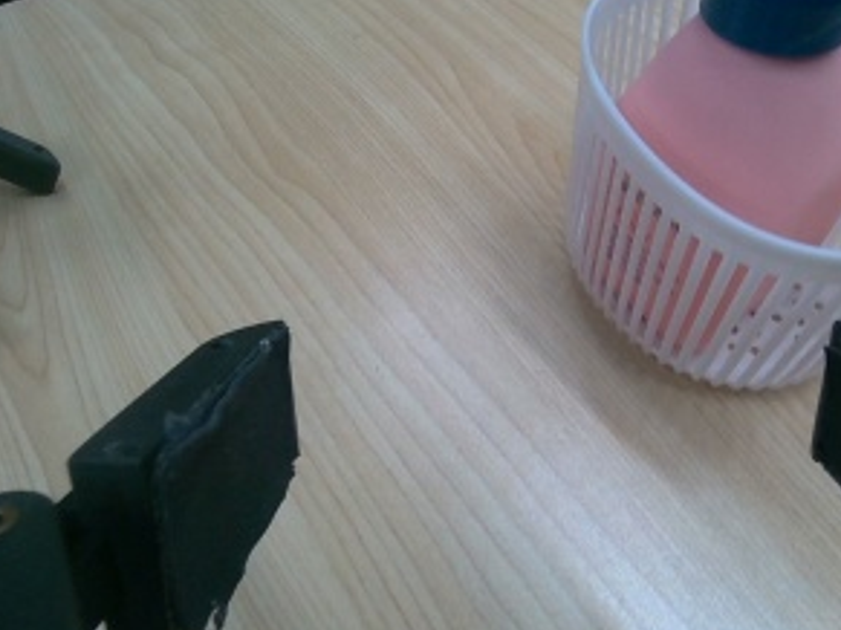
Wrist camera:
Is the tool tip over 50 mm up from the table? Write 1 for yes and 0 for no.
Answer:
1
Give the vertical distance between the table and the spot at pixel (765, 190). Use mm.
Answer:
84 mm
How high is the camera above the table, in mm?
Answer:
208 mm
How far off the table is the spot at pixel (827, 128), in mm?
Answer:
95 mm
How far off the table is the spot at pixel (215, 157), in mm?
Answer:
0 mm
